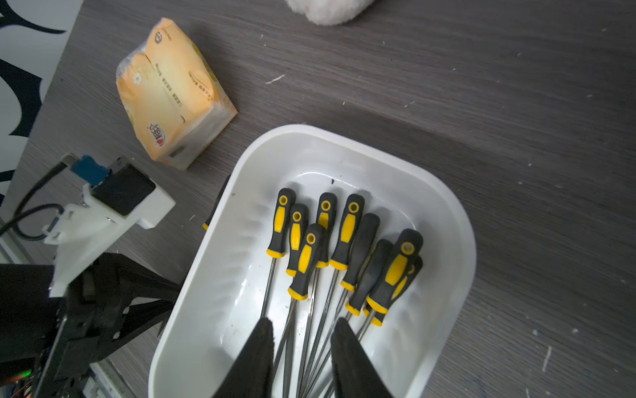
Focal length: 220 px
Operator: How far is the yellow tissue pack from my fingertips?
Robot: The yellow tissue pack lies roughly 237 mm from the fingertips.
Operator: Tell me the along-axis distance from the gripper's tips to the white storage box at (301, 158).
Robot: The gripper's remaining advance to be level with the white storage box is 126 mm.
Operator: What's the left-right separation from the fingertips to the white storage box?
Robot: The sideways correction needed to align the end effector with the white storage box is 6 mm left.
